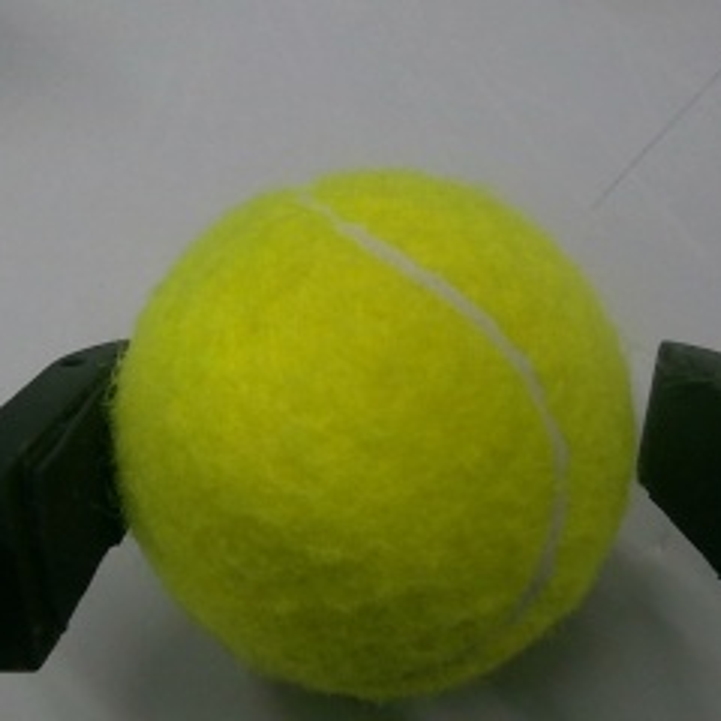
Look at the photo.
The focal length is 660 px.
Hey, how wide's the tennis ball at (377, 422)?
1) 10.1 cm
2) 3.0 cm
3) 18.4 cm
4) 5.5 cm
4) 5.5 cm

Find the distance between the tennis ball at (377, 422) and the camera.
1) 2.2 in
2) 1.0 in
1) 2.2 in

